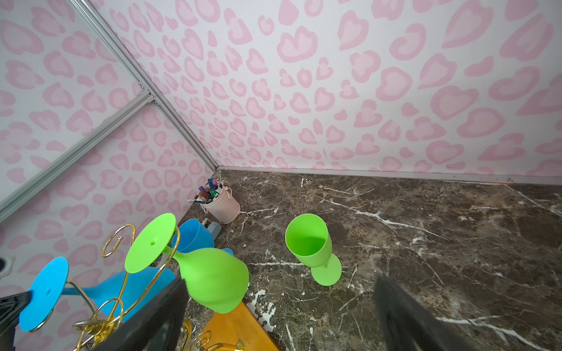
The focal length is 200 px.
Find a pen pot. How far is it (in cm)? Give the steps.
Pixel: (223, 207)
Opposite edges: (214, 216), (231, 193)
Size in pixels = √((231 - 214)² + (216 - 193)²) = 29 px
True size ≈ 9.3 cm
Depth = focal length × true size / size in pixels = 200 × 9.3 / 29 = 64.1 cm
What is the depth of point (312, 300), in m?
0.45
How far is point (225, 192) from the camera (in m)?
0.66
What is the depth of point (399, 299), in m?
0.08
